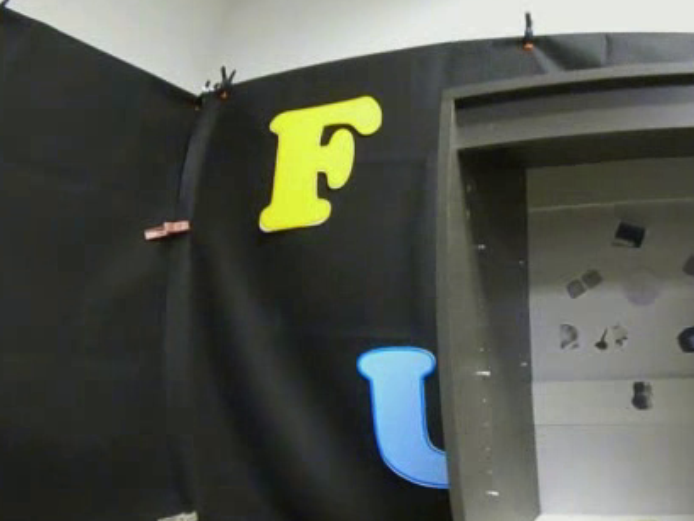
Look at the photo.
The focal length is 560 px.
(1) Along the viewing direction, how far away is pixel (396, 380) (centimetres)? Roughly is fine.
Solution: ~97 cm.
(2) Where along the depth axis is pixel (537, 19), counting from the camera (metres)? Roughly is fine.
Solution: ~1.05 m.
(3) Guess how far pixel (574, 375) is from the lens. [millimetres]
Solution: ~730 mm.
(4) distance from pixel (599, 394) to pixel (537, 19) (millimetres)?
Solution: ~887 mm.
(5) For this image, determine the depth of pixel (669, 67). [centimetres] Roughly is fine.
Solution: ~48 cm.
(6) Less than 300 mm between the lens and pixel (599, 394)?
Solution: No.
